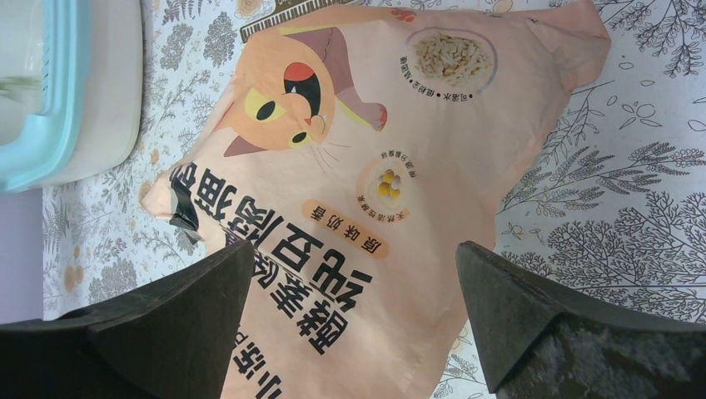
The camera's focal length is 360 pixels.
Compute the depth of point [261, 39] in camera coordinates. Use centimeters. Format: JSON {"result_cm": 21.7}
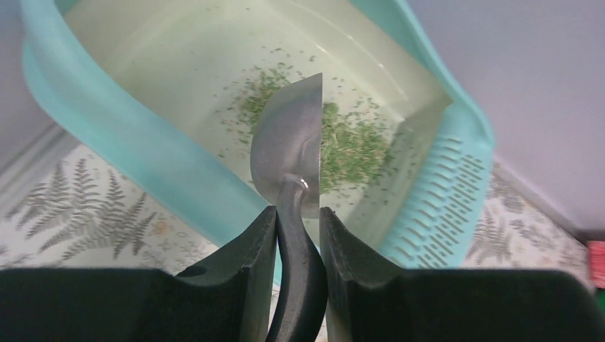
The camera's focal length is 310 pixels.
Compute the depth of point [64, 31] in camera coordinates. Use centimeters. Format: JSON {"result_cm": 19.0}
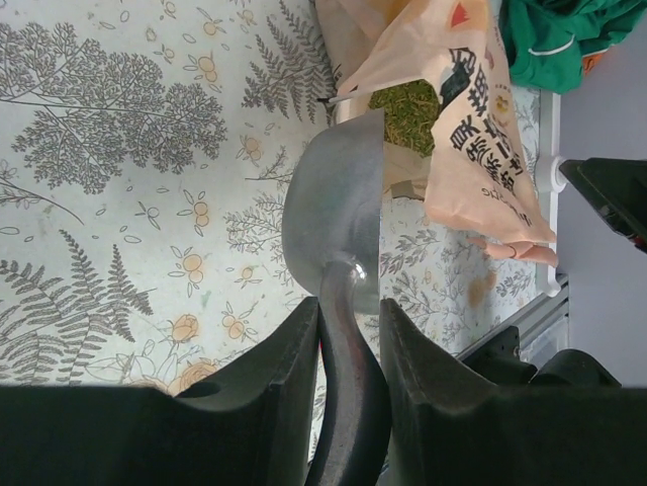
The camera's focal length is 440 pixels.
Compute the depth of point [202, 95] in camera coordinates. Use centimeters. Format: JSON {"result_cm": 29.6}
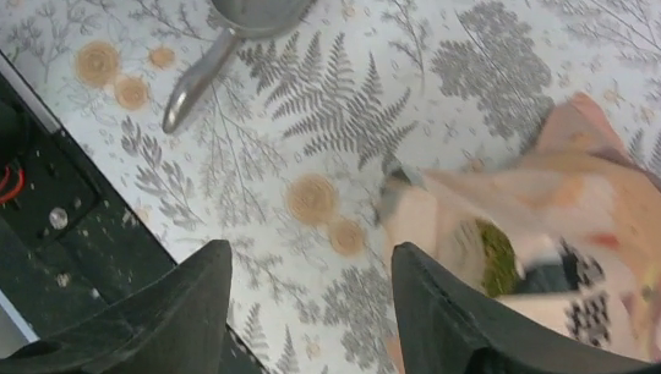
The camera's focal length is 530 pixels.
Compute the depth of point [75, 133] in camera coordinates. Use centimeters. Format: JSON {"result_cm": 43.3}
